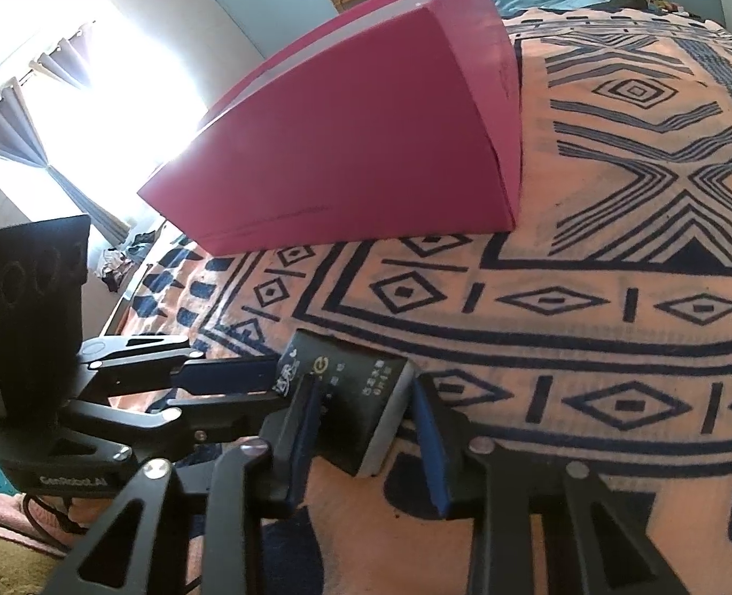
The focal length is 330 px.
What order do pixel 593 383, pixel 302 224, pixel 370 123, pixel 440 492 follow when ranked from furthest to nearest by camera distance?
pixel 302 224
pixel 370 123
pixel 593 383
pixel 440 492

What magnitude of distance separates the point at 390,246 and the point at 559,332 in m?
0.102

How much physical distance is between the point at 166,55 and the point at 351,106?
268.9cm

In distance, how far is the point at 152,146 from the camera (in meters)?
1.824

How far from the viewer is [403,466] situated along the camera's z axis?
0.362ft

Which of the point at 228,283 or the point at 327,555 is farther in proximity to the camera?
the point at 228,283

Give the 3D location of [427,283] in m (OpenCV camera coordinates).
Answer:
(0.029, -0.007, 0.154)

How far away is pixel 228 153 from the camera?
15.6 cm

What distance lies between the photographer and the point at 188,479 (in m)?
0.066

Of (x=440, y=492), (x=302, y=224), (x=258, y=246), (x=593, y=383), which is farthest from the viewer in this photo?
(x=258, y=246)

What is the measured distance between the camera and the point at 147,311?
0.336m

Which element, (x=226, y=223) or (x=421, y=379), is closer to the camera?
(x=421, y=379)

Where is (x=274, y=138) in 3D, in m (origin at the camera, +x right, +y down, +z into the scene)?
(-0.043, -0.075, 0.138)

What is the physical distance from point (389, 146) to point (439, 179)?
0.025 meters

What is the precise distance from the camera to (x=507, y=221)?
138 mm

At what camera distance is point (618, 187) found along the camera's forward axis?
12.0 cm

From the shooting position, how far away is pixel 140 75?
60.09 inches

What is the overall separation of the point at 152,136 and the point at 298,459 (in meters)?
2.598

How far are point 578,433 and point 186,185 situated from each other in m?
0.258

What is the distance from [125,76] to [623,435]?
9.117 ft

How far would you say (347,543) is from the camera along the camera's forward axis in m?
0.101

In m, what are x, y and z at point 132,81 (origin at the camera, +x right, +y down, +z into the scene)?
(-1.656, -1.547, 1.505)

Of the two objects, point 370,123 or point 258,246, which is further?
point 258,246
